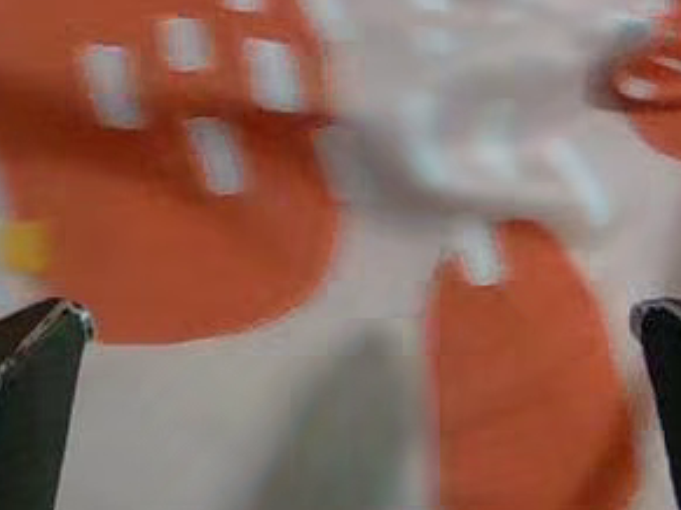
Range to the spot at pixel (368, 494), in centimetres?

approx. 17 cm

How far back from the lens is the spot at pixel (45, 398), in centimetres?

approx. 10 cm

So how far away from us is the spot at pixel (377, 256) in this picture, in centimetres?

approx. 17 cm

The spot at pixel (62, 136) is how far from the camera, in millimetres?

approx. 168 mm

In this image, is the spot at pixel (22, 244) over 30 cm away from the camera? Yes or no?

no

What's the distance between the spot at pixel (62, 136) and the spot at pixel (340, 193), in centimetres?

approx. 5 cm

